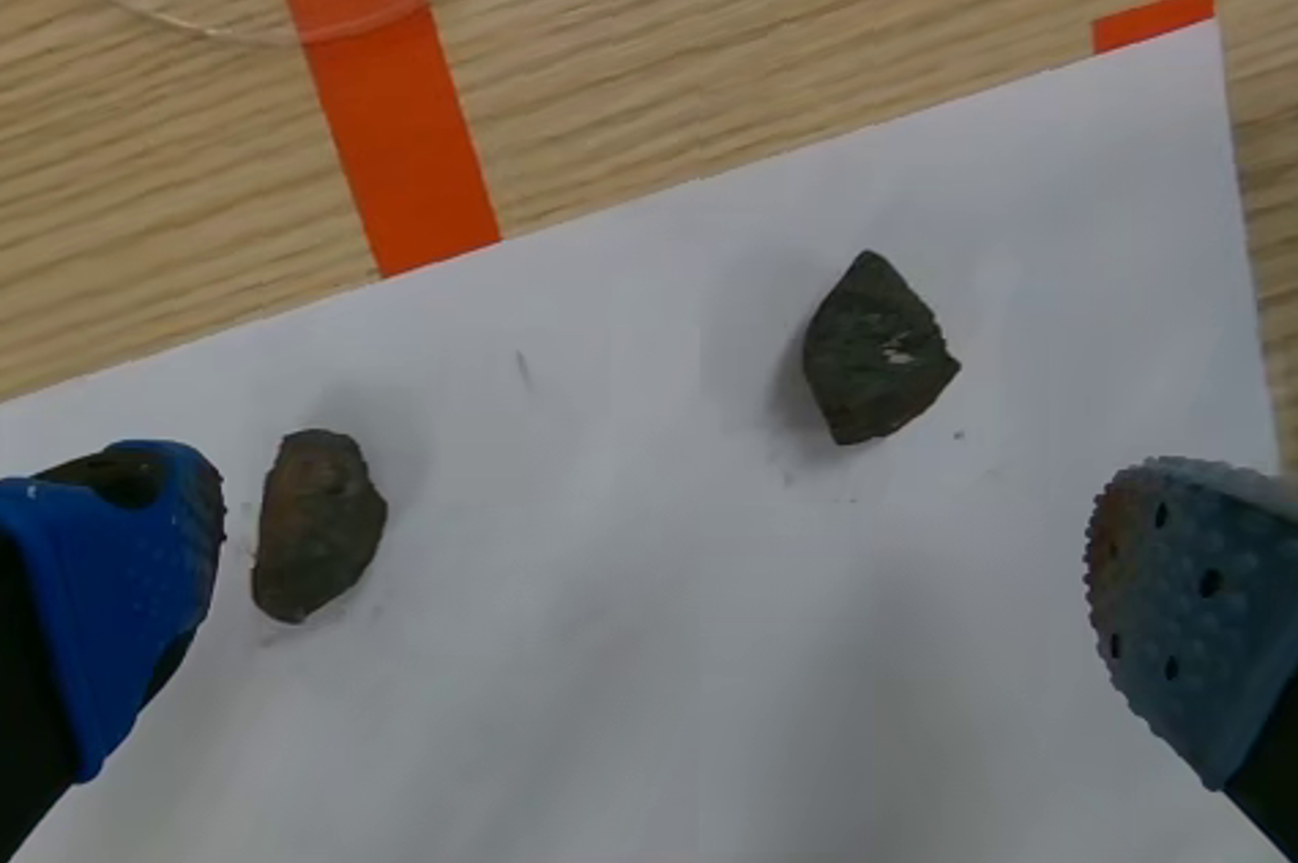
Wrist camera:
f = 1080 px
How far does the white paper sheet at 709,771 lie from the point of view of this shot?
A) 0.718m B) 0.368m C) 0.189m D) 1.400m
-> C
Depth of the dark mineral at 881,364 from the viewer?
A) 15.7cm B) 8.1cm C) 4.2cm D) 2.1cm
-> A
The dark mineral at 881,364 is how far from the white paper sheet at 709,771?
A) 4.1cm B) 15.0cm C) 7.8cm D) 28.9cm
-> C
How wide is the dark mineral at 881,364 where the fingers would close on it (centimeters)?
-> 2.0cm
